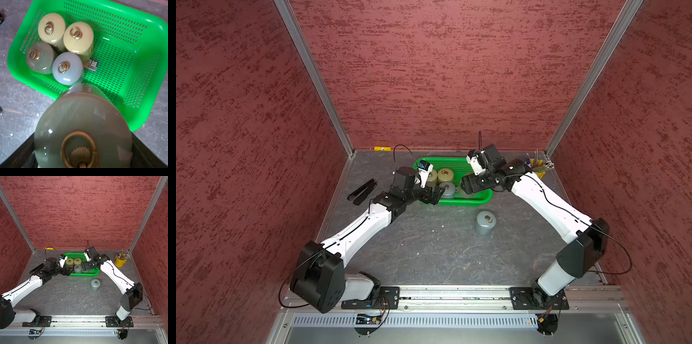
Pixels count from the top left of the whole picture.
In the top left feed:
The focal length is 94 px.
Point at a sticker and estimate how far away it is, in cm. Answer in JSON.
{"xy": [91, 64], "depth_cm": 32.3}
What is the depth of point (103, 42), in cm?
32.7
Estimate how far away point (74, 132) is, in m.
0.067
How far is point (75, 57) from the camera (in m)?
0.243
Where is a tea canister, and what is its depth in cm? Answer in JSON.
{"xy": [82, 128], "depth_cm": 6.8}
